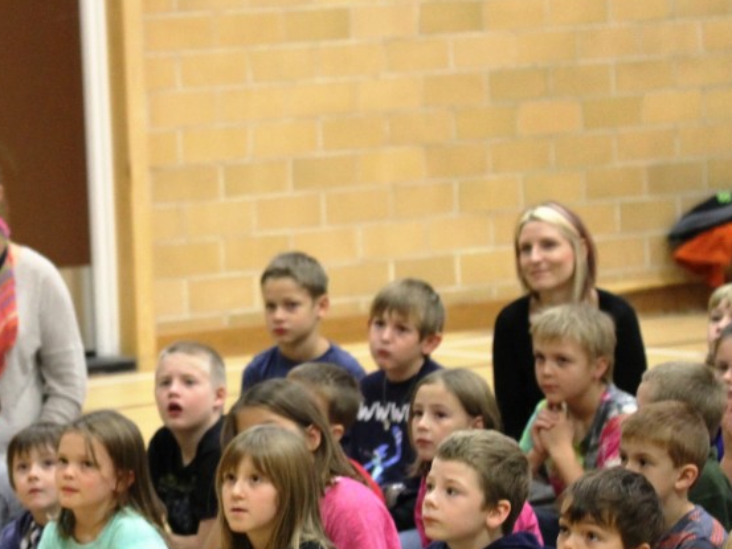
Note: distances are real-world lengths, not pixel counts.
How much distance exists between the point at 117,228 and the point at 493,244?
2076mm

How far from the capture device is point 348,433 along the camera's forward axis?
27.1ft

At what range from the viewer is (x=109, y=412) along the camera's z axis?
727 cm

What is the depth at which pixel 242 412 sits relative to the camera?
23.0ft

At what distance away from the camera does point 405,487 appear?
8.08 meters

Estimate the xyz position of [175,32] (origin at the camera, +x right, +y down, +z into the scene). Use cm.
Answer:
(-82, -104, 1505)

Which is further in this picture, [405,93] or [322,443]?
[405,93]

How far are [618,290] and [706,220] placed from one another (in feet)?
1.85

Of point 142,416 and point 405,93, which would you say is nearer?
point 142,416

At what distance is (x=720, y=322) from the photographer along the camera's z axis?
28.6ft

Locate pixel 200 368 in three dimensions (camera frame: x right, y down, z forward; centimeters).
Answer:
(-36, 21, 767)

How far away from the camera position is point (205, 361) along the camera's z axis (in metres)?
7.72

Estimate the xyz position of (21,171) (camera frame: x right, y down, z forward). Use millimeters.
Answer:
(-1449, -435, 14757)

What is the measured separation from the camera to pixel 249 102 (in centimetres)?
1529

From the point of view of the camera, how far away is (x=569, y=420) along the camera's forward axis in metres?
7.65

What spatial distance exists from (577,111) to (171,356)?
8.96 metres

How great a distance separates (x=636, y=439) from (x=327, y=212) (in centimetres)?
936

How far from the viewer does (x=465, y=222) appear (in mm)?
16145

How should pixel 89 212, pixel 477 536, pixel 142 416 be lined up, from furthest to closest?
pixel 89 212 > pixel 142 416 > pixel 477 536

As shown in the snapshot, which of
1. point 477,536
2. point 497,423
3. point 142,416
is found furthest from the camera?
point 142,416

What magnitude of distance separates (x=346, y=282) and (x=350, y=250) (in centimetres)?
14

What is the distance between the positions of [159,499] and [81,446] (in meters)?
0.68
